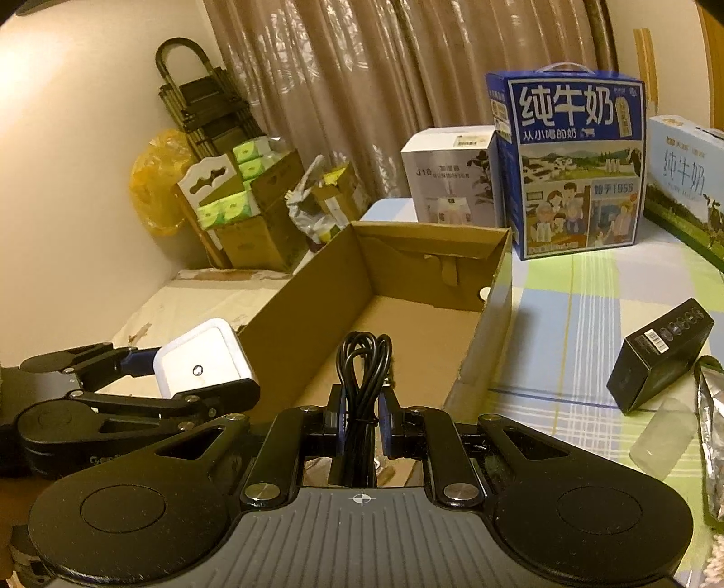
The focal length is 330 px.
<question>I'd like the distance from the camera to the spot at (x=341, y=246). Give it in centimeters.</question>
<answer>From the lens, the spot at (x=341, y=246) is about 43.3 cm away.</answer>
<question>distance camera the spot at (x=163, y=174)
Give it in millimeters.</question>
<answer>The camera sees the spot at (x=163, y=174) at a depth of 1187 mm.</answer>
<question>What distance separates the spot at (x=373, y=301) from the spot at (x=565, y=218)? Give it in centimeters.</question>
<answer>Straight-line distance, the spot at (x=373, y=301) to the spot at (x=565, y=218): 32.2 cm.</answer>
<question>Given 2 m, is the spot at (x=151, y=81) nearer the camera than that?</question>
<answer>yes</answer>
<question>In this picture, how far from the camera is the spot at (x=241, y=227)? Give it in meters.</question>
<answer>The spot at (x=241, y=227) lies at roughly 1.171 m from the camera.</answer>
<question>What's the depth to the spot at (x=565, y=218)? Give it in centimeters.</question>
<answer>In camera coordinates, the spot at (x=565, y=218) has a depth of 42.3 cm.</answer>
